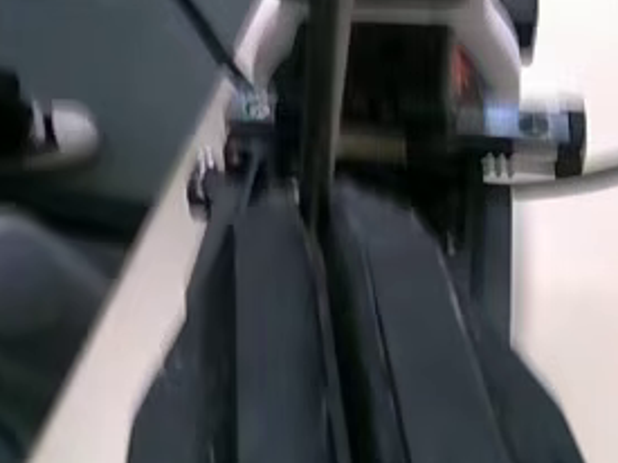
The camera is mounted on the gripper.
The surface at column 25, row 259 is at a depth of 48 centimetres.
The camera sees the surface at column 432, row 25 at a depth of 17 centimetres.
The range from the camera to the surface at column 322, row 219 is 8 centimetres.
The scene depth at the surface at column 495, row 79 is 19 centimetres.
